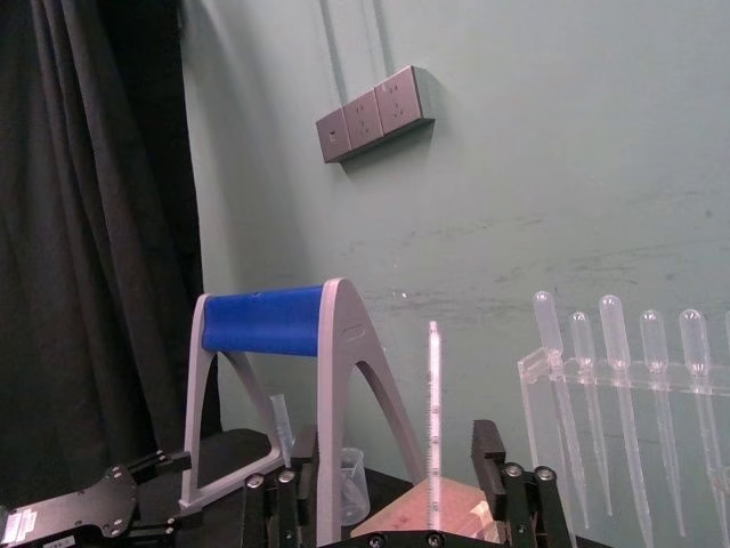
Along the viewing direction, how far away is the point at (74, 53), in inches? roughly 36 in
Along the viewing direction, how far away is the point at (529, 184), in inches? roughly 26 in
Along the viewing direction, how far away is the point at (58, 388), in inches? roughly 40 in
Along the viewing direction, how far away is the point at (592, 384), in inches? roughly 13 in
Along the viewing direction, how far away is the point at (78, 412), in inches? roughly 40 in
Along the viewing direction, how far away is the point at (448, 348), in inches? roughly 32 in
